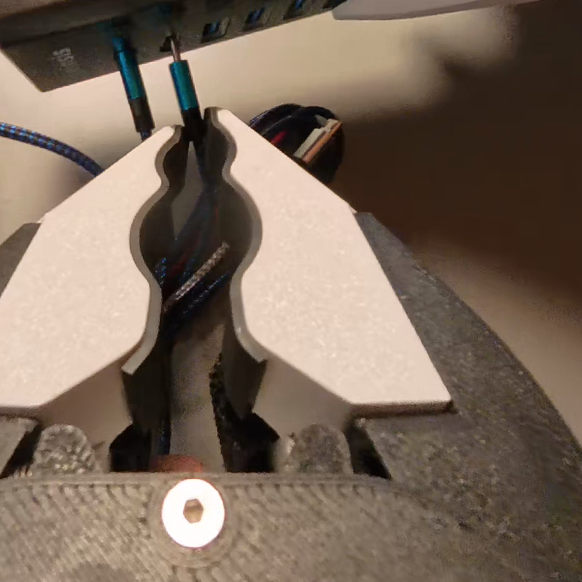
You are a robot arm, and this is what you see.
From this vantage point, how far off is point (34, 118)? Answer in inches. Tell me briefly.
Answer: The camera sees point (34, 118) at a depth of 6.4 in.
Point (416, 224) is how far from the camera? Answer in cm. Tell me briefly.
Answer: The z-distance from the camera to point (416, 224) is 19.7 cm.
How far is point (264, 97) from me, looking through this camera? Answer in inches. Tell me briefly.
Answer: Point (264, 97) lies at roughly 7.3 in from the camera.
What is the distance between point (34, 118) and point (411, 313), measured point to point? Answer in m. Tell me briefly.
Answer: Straight-line distance, point (34, 118) to point (411, 313): 0.152 m.
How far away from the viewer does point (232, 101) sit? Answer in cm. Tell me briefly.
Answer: In this image, the depth of point (232, 101) is roughly 18.3 cm.
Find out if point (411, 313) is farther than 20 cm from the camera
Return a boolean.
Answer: false
